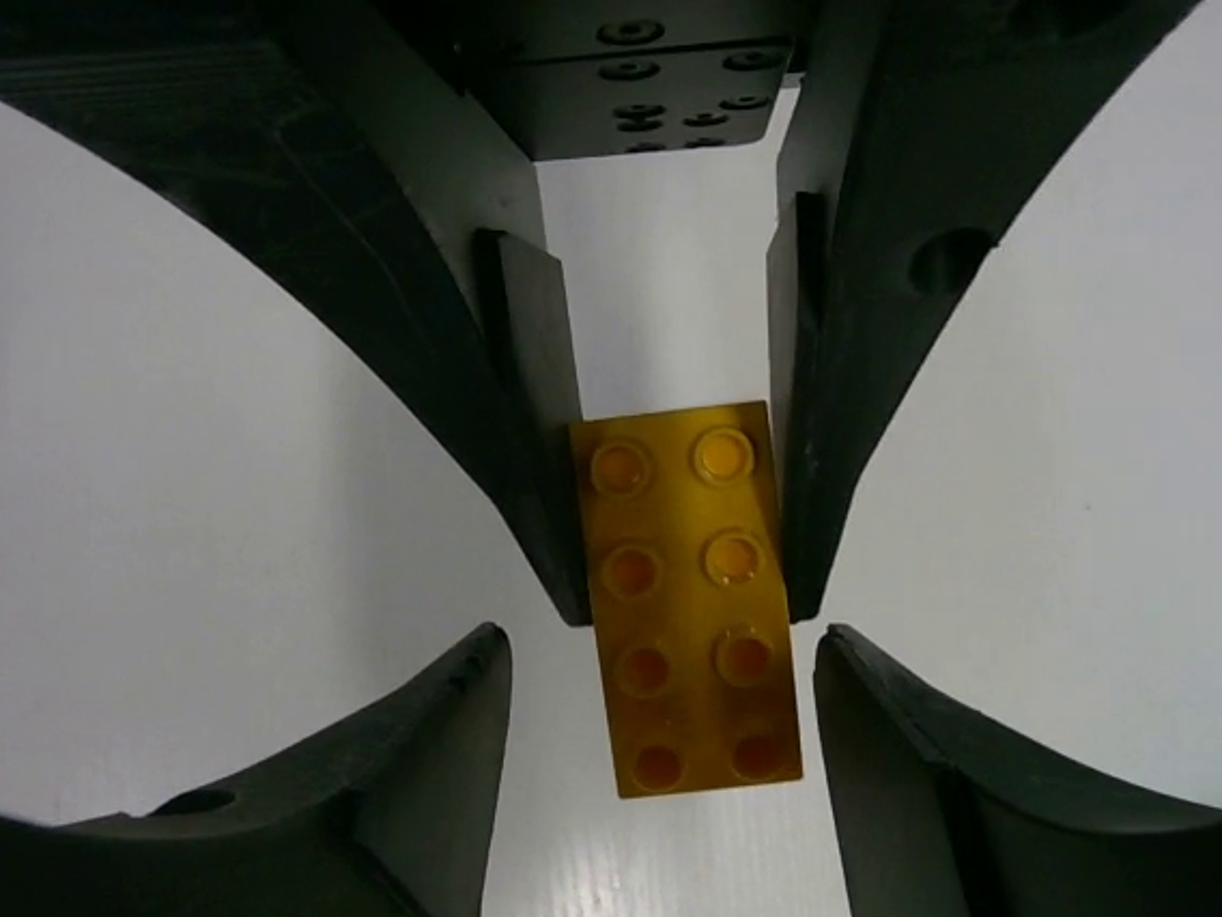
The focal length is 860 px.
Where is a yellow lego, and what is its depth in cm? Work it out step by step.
Position in the image: (678, 489)
Endpoints: (668, 414), (710, 788)
Size in pixels = √((710 - 668)² + (788 - 414)²) = 376 px
Real size ≈ 5.3 cm
Distance = focal length · real size / size in pixels = 860 · 5.3 / 376 = 12.1 cm
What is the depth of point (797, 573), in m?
0.12
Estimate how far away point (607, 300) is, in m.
0.33
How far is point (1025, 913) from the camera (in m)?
0.06
